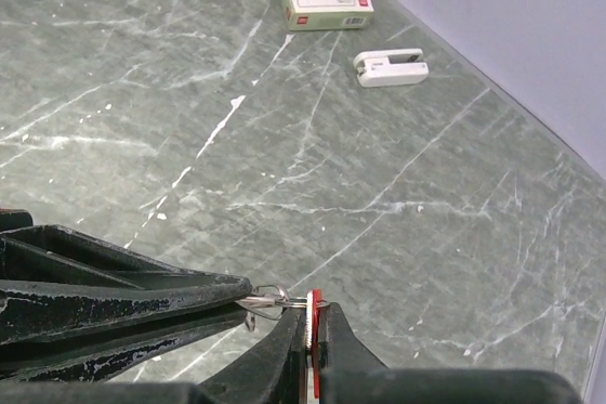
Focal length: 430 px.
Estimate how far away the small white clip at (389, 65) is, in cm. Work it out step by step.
Real size: about 4.3 cm
Edges: (389, 49), (391, 84)
Size in pixels = sqrt((391 - 389)^2 + (84 - 49)^2) = 35 px
Distance = focal length * real size / size in pixels = 430 * 4.3 / 35 = 52.8 cm
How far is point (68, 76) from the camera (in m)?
0.433
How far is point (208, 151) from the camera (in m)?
0.470
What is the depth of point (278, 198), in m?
0.489
